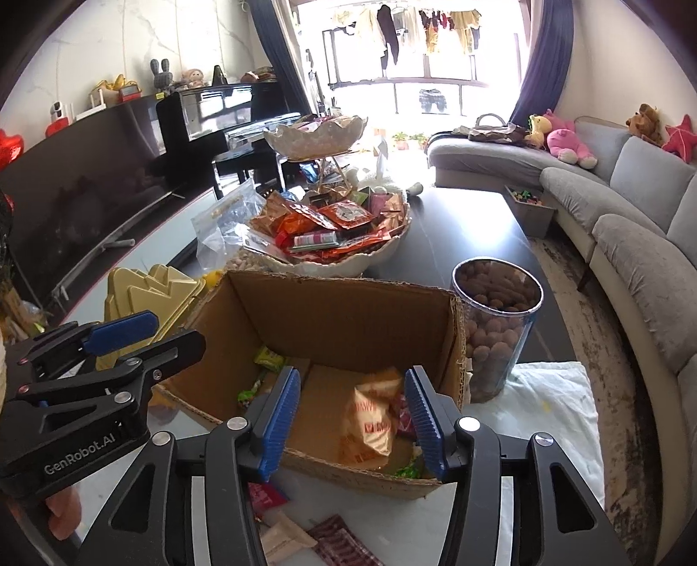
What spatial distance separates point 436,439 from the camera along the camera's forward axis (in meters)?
0.07

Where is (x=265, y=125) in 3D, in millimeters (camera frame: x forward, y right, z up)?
(1538, -611, 1237)

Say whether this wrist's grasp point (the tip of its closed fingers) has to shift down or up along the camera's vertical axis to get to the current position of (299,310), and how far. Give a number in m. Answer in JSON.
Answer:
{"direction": "up", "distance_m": 0.026}

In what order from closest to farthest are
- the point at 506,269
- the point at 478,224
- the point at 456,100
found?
the point at 506,269
the point at 478,224
the point at 456,100

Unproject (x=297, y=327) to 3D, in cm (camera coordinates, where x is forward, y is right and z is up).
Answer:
(29.2, -6.1, -3.0)

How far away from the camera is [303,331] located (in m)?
0.29

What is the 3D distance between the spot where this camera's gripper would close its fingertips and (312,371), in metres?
0.21

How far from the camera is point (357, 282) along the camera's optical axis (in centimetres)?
22.7

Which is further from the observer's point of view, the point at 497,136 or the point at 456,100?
the point at 456,100

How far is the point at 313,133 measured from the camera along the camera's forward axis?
0.36m

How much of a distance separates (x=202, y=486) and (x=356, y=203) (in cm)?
50.6

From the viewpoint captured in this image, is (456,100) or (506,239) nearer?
(506,239)

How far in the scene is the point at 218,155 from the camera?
127.1 centimetres

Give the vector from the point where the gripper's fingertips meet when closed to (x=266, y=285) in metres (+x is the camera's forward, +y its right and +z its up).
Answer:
(0.132, -0.087, 0.051)

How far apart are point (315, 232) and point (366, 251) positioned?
0.10 metres

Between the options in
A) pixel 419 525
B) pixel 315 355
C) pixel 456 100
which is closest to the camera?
pixel 419 525

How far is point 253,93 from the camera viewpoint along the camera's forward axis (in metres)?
1.73

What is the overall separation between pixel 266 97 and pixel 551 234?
8.450 feet

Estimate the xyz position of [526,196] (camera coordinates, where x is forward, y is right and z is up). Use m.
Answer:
(1.303, 1.069, 0.636)

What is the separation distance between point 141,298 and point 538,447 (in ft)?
1.27

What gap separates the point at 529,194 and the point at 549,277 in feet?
2.09

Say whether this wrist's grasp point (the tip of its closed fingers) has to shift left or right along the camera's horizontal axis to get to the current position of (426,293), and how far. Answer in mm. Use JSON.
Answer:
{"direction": "right", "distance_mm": 59}

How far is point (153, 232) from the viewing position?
103.3 centimetres

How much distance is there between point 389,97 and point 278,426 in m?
4.26

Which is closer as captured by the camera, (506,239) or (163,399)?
(163,399)

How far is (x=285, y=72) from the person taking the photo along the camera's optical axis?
1.76 metres

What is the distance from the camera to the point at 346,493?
0.724 feet
